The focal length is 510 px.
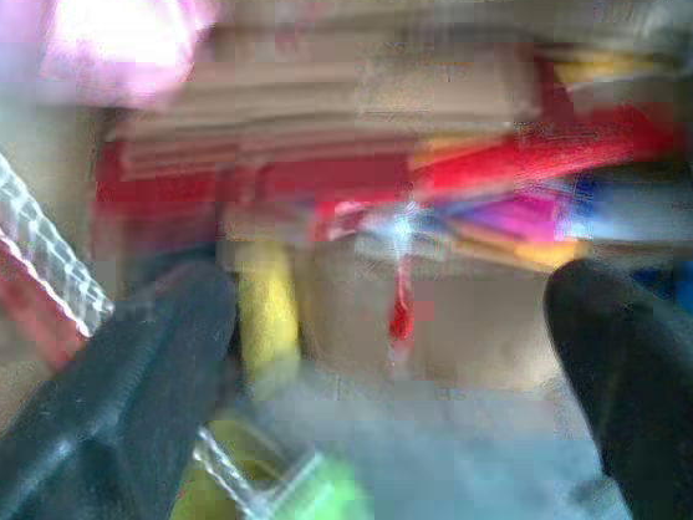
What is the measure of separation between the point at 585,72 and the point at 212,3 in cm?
35.5

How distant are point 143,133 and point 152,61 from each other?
72 mm

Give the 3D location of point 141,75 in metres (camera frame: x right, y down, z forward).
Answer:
(-0.196, -0.176, 0.486)

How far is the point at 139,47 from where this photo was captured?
48.4 centimetres

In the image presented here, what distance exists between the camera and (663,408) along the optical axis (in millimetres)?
65

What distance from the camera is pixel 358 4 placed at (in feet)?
1.465

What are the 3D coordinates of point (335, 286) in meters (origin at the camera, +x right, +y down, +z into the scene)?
(-0.018, 0.042, 0.808)

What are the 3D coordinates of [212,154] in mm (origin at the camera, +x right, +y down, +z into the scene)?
(-127, -99, 481)

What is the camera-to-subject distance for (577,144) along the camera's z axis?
0.410m

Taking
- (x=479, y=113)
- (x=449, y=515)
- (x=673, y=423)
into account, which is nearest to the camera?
(x=673, y=423)

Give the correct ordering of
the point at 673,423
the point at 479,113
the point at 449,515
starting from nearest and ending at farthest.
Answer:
the point at 673,423, the point at 479,113, the point at 449,515

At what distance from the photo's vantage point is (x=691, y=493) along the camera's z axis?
61 mm

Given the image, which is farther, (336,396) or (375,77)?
(336,396)

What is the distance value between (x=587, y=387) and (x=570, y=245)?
14.37 inches

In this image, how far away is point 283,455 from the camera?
2.963ft

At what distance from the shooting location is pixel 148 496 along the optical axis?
0.222 feet

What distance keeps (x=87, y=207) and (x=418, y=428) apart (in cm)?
64.5

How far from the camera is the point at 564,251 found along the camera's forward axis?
0.416 meters

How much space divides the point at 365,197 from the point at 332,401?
2.074 feet

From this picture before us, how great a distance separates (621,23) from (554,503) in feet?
2.354

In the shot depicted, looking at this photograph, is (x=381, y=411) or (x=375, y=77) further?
(x=381, y=411)

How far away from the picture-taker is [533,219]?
41.5 cm

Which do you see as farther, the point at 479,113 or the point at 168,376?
the point at 479,113
